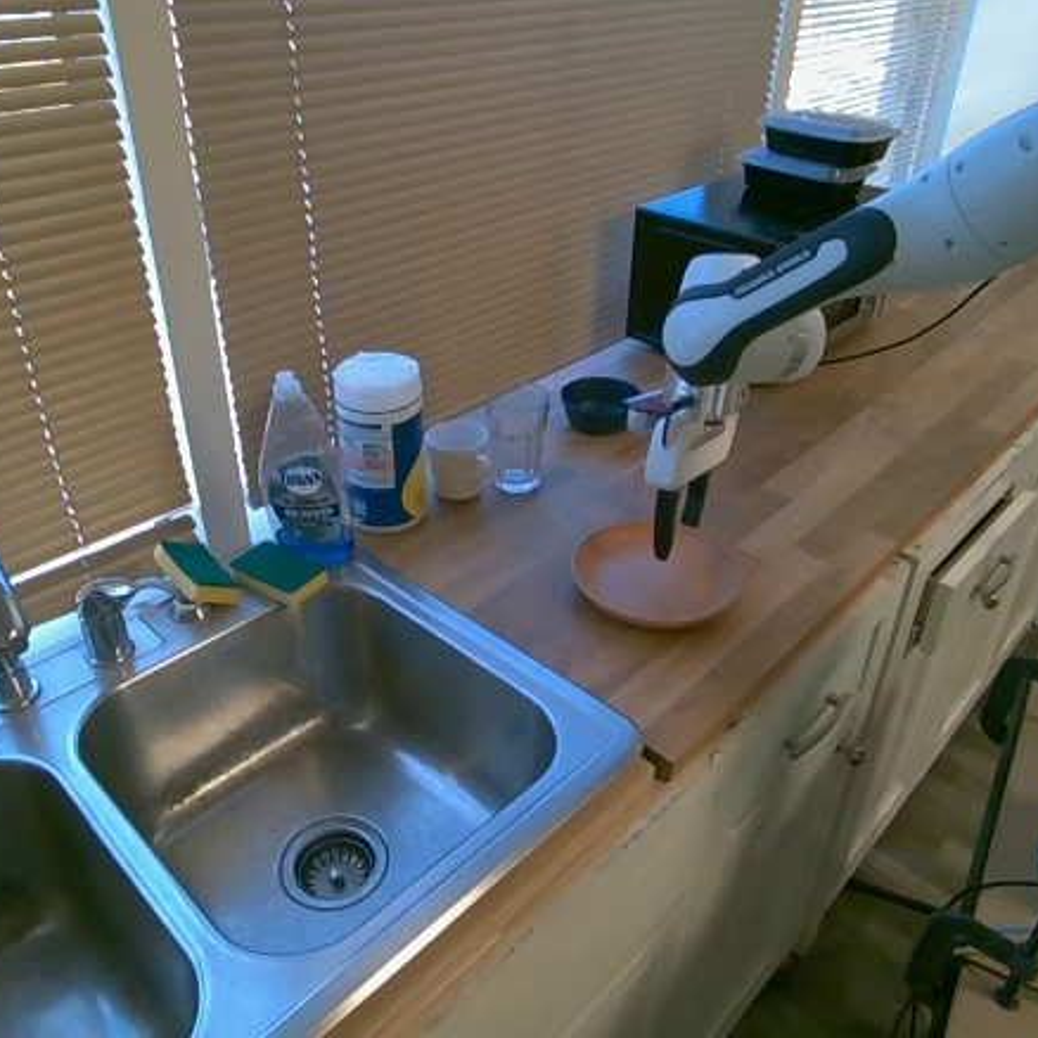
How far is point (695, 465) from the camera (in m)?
1.08
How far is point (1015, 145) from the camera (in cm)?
71.1
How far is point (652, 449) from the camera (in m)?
1.03
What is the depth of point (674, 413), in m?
1.03
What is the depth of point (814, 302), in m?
0.83
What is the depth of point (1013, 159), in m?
0.71
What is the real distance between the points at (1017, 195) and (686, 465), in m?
0.43
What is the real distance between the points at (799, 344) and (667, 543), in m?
0.28
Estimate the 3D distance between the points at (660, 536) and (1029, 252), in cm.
48.3
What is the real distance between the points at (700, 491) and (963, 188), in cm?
49.4
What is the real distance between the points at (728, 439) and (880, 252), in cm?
40.8
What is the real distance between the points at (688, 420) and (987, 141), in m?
0.39
